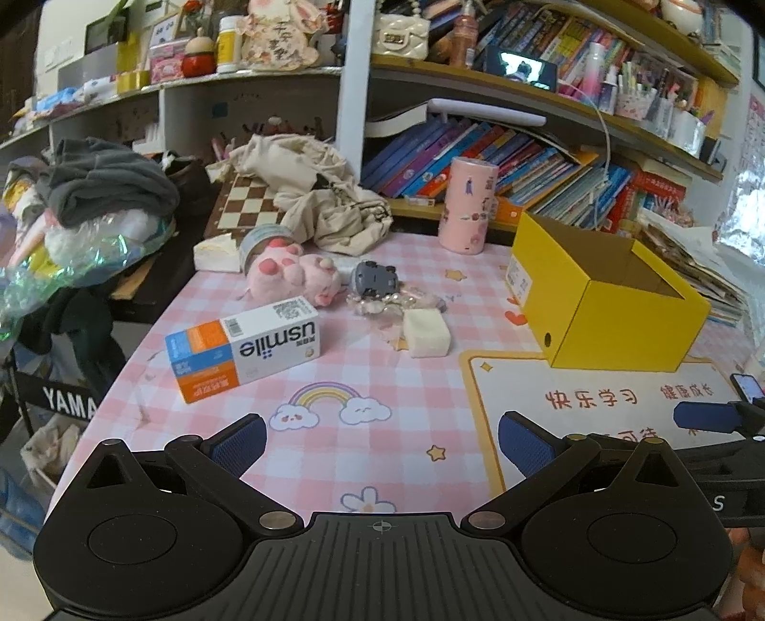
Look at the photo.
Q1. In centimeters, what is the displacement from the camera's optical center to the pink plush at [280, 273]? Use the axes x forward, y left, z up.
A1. (37.2, 11.2, 6.2)

